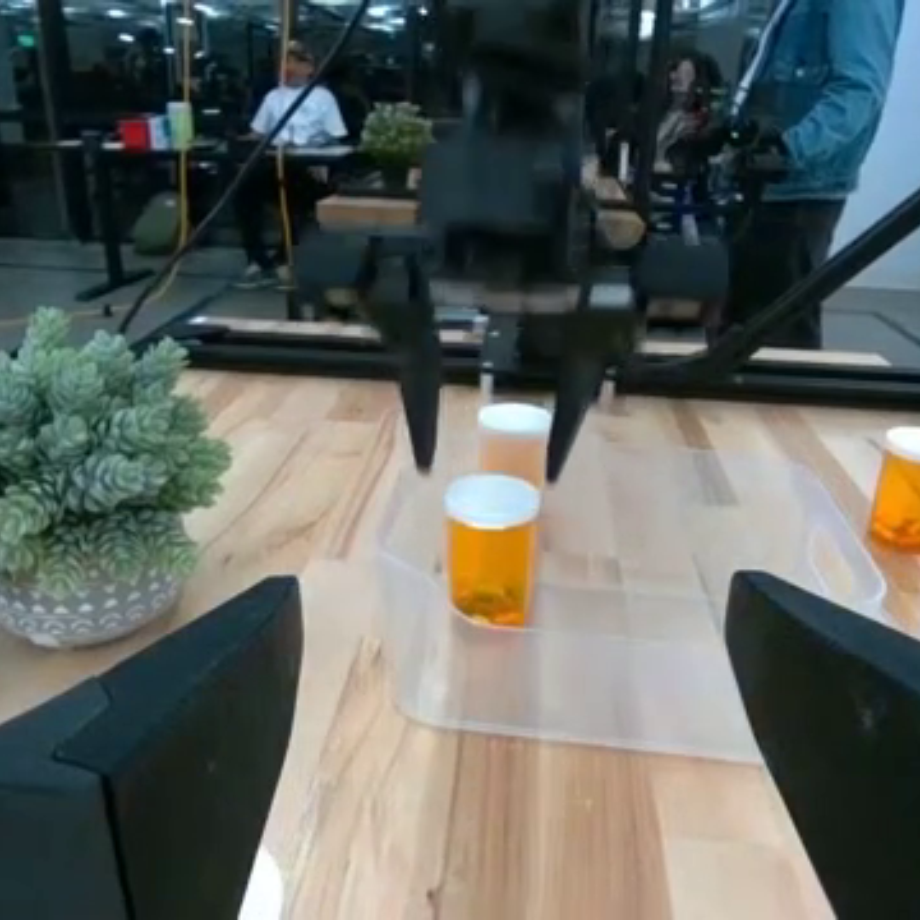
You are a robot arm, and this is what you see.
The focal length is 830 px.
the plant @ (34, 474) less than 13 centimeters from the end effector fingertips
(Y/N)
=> N
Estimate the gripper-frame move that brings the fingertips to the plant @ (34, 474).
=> 18.1 centimeters left, 6.2 centimeters down, 22.1 centimeters forward
